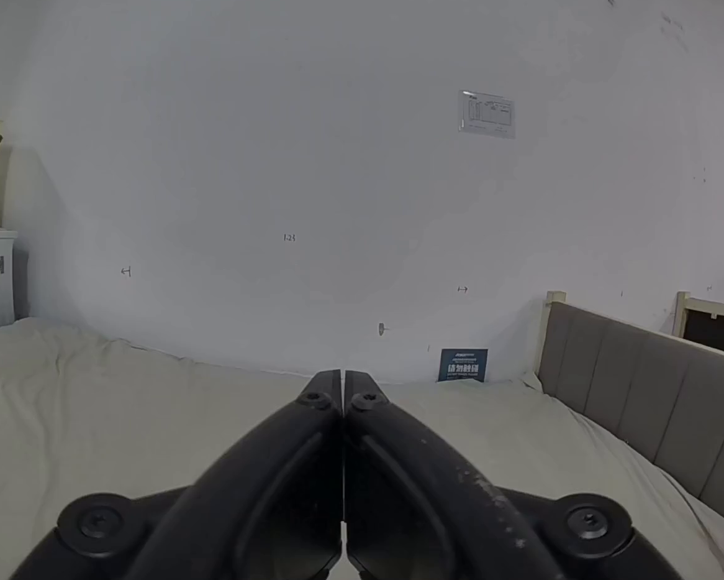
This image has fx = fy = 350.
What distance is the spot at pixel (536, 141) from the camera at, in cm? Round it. approx. 113 cm
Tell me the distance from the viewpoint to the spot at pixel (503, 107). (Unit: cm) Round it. approx. 111 cm
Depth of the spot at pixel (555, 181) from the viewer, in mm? approx. 1155 mm
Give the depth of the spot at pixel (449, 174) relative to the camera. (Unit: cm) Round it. approx. 114 cm
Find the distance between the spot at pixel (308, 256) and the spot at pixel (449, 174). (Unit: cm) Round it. approx. 56 cm
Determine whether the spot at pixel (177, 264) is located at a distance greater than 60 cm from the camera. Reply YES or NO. YES
